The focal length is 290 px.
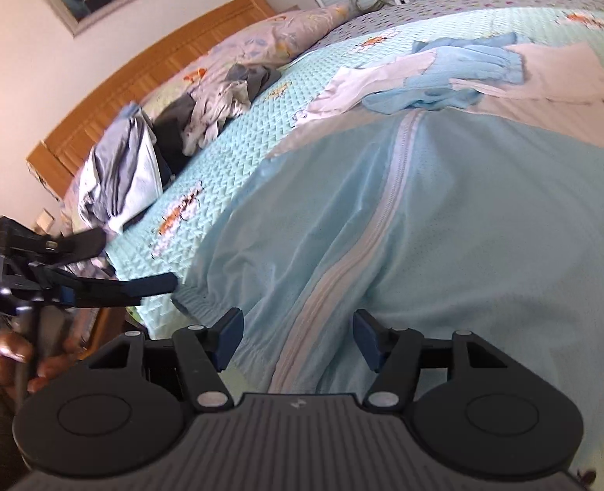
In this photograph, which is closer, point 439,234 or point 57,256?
point 57,256

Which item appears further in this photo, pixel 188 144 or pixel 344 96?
pixel 188 144

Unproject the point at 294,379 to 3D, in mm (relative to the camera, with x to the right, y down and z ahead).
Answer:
(-4, 75, 152)

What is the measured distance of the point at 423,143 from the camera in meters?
0.208

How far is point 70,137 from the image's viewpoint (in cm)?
92.9

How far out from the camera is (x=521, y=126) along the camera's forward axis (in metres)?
0.165

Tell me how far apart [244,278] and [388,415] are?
7.56 inches

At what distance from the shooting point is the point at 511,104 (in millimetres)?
187

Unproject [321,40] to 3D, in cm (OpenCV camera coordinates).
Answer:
(9.4, -96.2, 112.2)

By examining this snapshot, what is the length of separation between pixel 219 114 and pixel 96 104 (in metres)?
0.838

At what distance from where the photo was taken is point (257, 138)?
50.0cm

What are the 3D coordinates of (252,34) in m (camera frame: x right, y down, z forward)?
(-0.215, -0.928, 1.023)

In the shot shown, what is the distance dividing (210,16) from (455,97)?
67.00 inches

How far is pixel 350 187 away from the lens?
230 mm

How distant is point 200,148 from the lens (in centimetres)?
71.7

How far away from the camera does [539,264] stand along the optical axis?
0.109 meters

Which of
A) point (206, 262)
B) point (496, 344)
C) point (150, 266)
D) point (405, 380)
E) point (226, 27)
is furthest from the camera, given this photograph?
point (226, 27)

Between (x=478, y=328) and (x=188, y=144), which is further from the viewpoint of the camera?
(x=188, y=144)

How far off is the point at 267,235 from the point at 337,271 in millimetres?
93

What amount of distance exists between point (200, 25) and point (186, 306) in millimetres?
1691

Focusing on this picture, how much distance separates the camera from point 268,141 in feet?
1.474

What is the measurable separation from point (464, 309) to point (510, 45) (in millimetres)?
381

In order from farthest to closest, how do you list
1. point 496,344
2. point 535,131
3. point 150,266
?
1. point 150,266
2. point 535,131
3. point 496,344
